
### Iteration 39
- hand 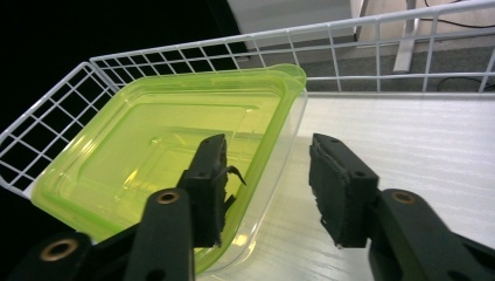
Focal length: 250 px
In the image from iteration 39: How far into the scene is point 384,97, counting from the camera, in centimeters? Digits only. 16.0
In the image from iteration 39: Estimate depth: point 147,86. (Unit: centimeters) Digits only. 19.9

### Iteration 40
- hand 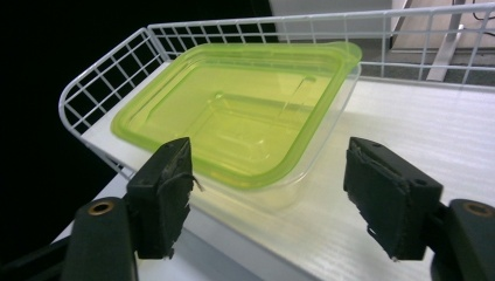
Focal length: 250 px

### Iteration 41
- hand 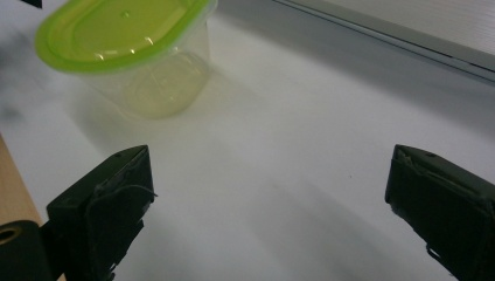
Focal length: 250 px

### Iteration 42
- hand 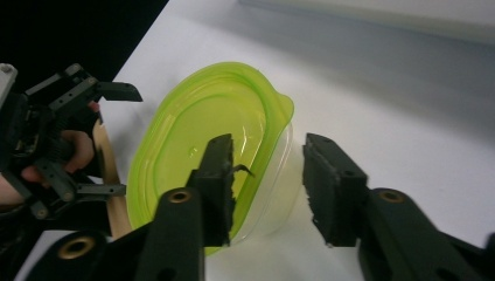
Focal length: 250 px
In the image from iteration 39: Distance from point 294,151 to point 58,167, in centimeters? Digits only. 16.0
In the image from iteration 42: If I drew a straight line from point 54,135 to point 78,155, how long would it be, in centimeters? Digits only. 4.1
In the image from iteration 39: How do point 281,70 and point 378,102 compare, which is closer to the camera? point 281,70
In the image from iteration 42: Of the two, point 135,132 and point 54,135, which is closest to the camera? point 54,135
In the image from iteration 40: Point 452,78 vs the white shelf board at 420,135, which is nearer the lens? white shelf board at 420,135
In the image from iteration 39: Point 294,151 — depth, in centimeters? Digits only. 16.1
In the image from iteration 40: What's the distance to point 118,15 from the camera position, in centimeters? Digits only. 107.3
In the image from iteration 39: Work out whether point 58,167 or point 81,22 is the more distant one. point 81,22
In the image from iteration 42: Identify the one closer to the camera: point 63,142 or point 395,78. point 395,78
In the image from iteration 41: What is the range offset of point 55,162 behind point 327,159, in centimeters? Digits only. 3.1
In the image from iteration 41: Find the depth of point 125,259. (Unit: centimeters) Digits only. 13.5
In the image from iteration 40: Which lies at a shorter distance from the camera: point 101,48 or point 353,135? point 353,135
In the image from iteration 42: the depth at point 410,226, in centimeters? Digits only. 5.6
